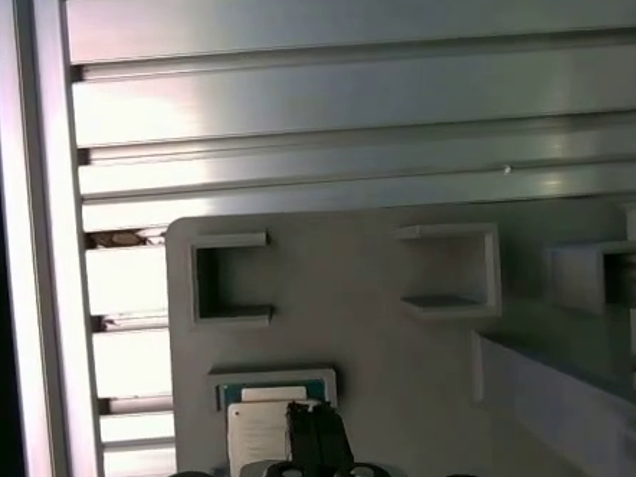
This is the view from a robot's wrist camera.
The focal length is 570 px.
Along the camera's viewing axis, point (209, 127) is 0.268 metres out.
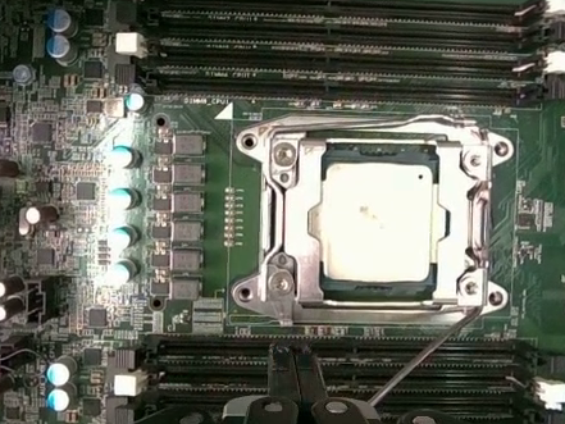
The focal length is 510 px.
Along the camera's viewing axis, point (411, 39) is 0.187 metres out.
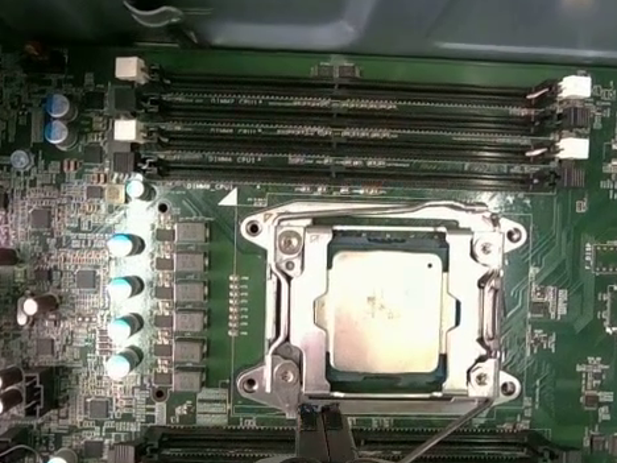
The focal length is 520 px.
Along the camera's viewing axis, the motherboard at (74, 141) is 0.185 metres out.
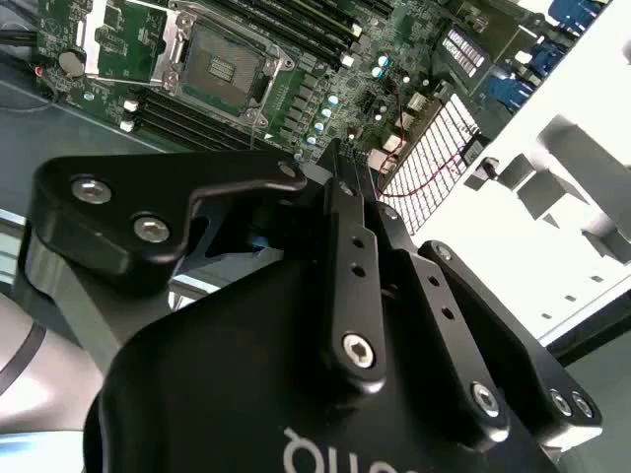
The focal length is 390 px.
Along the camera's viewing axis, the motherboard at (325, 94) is 0.327 metres out.
